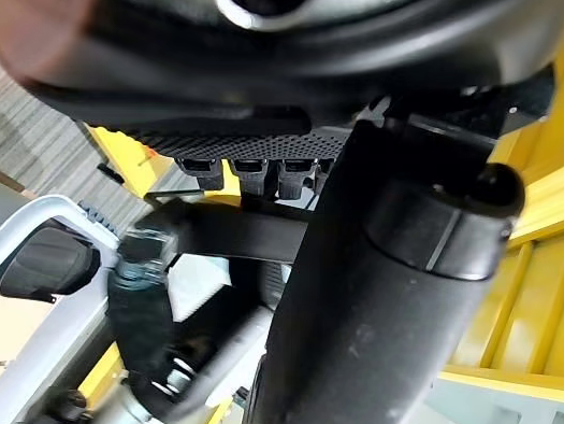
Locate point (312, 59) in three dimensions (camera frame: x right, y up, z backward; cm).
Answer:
(0.5, 2.3, -5.0)

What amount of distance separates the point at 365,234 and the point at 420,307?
1.9 centimetres

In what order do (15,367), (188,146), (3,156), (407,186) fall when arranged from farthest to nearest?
(3,156) → (15,367) → (188,146) → (407,186)

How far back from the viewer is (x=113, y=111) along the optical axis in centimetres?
6.9

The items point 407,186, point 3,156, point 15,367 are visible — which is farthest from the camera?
point 3,156

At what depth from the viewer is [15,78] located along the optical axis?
0.069 meters

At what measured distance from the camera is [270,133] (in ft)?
0.244

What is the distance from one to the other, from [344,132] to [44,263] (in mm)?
716

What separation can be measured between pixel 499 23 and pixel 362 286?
49 millimetres

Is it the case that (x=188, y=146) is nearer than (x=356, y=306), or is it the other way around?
(x=356, y=306)

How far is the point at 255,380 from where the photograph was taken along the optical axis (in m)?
0.111

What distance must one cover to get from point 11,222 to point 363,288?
527 mm

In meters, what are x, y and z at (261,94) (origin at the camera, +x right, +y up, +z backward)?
(-0.004, 0.021, -0.059)

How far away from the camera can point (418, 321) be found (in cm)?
6.8

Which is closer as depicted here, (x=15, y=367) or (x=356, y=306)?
(x=356, y=306)

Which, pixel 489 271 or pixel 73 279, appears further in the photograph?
pixel 73 279

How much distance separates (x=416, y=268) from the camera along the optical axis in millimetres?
65

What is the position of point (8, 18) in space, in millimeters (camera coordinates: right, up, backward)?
(-45, 32, -54)

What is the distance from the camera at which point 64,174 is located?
1079 millimetres

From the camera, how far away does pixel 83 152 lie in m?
1.101

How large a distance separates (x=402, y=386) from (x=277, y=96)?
6.8cm

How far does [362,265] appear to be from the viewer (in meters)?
0.068
